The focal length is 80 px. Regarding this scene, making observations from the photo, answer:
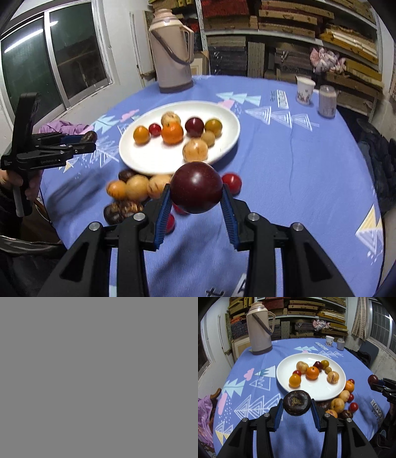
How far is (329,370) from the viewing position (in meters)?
0.277

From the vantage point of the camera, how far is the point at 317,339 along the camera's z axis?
678 millimetres

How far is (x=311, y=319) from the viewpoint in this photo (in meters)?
1.165

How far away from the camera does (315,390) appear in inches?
9.21

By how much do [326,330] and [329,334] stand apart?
0.439 feet

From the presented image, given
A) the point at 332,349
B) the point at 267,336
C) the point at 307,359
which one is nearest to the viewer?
the point at 307,359

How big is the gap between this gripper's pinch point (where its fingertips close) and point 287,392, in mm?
113

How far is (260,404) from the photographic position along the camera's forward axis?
0.667ft

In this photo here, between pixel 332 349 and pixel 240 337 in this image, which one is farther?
pixel 240 337

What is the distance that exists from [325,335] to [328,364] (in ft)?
4.497

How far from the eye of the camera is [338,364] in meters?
0.364

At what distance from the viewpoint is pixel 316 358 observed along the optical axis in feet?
1.155

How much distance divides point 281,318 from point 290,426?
5.089ft

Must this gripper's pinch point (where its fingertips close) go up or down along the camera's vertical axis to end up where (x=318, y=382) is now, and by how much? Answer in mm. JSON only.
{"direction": "up", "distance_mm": 32}

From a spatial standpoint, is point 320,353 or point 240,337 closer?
point 320,353

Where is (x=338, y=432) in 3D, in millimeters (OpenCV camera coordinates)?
(107, 131, 142)

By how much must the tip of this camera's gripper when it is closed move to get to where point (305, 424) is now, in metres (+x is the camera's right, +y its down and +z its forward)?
(0.021, 0.072, 0.037)

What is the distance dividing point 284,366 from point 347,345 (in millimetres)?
1891

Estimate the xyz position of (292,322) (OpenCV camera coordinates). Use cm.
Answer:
(-10.2, -115.1, 117.2)

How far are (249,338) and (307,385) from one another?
473 millimetres

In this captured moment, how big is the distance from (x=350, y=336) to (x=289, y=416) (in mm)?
1994

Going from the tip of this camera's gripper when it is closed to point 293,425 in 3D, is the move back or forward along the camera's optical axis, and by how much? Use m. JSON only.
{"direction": "forward", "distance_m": 0.035}

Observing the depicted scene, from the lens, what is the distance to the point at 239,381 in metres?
0.268

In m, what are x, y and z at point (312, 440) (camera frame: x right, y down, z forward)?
(0.036, 0.138, 0.136)

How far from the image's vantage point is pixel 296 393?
114mm

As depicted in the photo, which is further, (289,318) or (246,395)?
(289,318)

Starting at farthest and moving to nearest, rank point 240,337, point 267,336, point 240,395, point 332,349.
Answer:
point 240,337 > point 332,349 > point 267,336 > point 240,395
